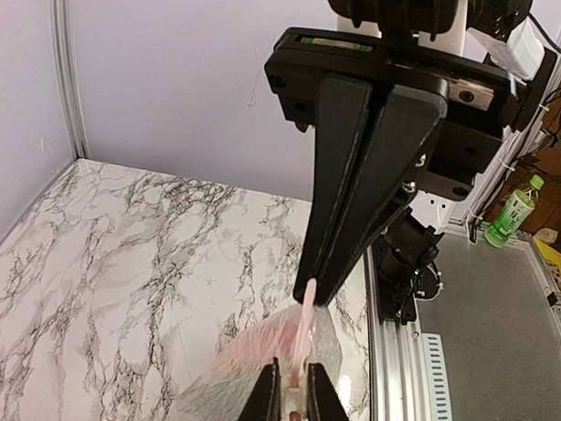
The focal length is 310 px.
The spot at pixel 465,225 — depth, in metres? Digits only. 0.682
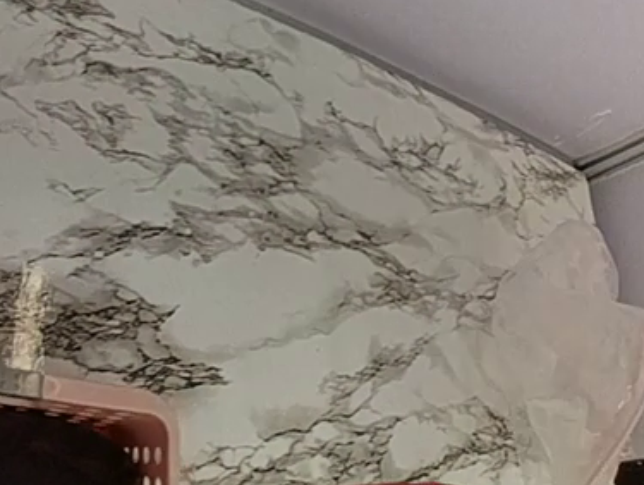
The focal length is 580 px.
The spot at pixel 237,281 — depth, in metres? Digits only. 0.399
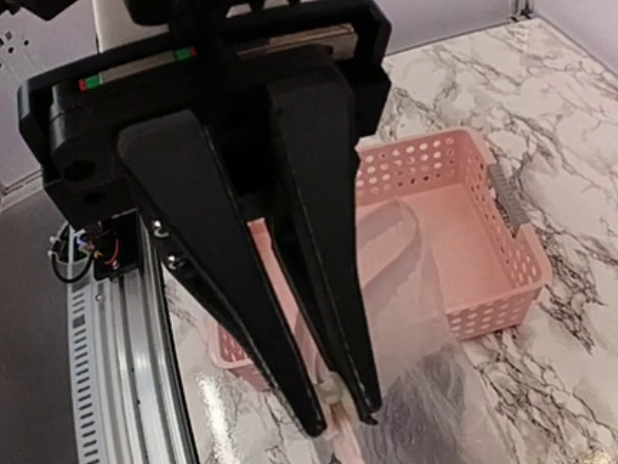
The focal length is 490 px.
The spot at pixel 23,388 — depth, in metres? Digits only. 0.519
